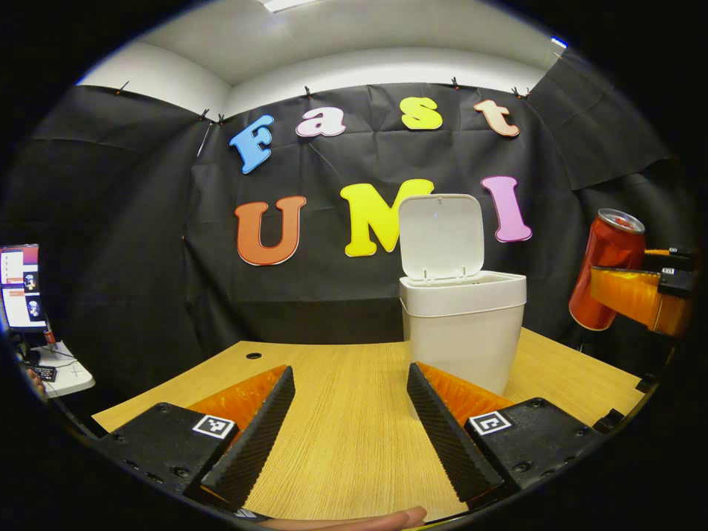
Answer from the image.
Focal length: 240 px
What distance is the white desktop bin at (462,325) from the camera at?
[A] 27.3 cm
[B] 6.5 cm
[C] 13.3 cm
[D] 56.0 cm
A
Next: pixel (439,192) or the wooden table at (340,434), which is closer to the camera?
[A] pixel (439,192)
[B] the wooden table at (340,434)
B
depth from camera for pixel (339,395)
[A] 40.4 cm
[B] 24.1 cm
A
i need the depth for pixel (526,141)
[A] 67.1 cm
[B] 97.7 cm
A
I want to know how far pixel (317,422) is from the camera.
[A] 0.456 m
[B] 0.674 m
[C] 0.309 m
C
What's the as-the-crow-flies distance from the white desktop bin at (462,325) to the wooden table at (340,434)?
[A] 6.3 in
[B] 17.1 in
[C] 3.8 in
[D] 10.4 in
D
